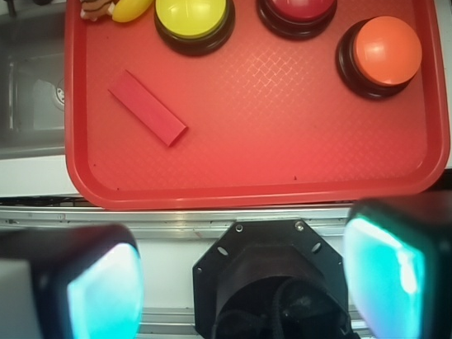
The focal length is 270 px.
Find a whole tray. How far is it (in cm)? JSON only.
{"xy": [259, 183], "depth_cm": 29.0}
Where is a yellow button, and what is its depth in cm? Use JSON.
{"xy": [190, 1], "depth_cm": 25.7}
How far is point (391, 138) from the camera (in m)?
0.292
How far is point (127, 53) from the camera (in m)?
0.293
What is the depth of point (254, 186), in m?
0.289
